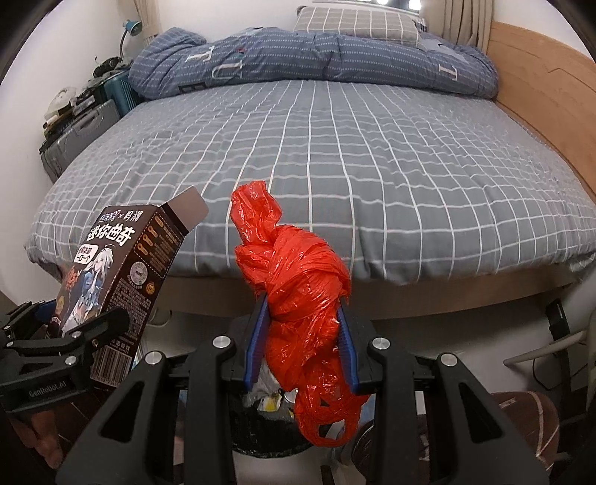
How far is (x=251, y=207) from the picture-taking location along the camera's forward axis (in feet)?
0.49

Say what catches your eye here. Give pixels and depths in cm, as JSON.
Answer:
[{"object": "black trash bin", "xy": [261, 422], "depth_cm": 41.2}, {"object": "bed", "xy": [335, 168], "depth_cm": 30.3}, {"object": "blue duvet", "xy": [298, 56], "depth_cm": 67.6}, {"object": "crumpled red plastic bag", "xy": [298, 299], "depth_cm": 10.6}]

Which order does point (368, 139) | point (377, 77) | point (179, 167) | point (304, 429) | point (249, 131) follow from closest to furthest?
1. point (304, 429)
2. point (179, 167)
3. point (368, 139)
4. point (249, 131)
5. point (377, 77)

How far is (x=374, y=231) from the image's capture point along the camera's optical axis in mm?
255

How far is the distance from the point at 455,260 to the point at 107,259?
1.187 feet

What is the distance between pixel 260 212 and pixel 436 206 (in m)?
0.24

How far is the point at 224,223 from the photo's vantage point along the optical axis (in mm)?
261

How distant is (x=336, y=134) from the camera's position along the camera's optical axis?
0.39m

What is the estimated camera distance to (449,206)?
268 mm

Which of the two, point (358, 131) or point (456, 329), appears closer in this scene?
point (358, 131)

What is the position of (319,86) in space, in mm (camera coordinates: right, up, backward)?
(58, 583, -711)

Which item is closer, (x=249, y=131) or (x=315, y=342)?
(x=315, y=342)

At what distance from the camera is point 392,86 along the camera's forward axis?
2.434 ft

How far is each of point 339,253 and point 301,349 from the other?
0.17 m

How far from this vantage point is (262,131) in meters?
0.41

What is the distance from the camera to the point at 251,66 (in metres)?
0.71

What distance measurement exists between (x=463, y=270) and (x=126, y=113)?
4.843 ft

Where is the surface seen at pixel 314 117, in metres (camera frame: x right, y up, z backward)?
(0.024, 0.272, -0.447)
